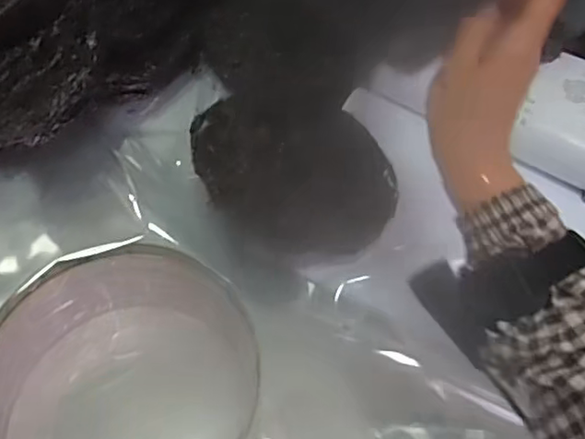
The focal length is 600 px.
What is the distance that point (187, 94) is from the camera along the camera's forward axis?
671 millimetres

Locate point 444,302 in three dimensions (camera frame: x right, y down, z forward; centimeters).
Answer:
(9.8, 5.1, 40.1)

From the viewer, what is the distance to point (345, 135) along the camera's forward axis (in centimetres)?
62.4

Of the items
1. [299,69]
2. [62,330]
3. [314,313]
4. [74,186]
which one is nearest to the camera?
[62,330]

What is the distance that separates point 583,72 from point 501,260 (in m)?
0.43

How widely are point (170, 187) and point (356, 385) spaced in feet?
0.86

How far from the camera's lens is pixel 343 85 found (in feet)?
2.26

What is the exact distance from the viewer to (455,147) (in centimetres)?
37.5

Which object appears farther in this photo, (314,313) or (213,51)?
(213,51)

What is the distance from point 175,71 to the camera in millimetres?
677

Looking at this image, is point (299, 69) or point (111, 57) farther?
point (299, 69)

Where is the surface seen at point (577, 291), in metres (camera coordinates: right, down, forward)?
(0.154, 0.037, 0.336)

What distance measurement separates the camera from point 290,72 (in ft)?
2.27

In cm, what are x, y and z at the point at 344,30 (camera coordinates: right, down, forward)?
(6.0, -22.1, 67.8)

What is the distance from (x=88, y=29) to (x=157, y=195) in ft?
0.59

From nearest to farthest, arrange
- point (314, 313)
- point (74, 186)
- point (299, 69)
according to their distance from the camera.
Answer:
1. point (314, 313)
2. point (74, 186)
3. point (299, 69)

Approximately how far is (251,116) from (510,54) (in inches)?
11.89

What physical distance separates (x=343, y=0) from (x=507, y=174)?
0.39 m

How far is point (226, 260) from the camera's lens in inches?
20.57

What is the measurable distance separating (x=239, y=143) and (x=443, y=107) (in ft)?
0.81

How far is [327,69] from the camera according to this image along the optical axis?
691 mm

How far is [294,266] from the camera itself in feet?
1.79

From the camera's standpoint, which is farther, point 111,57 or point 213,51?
point 213,51
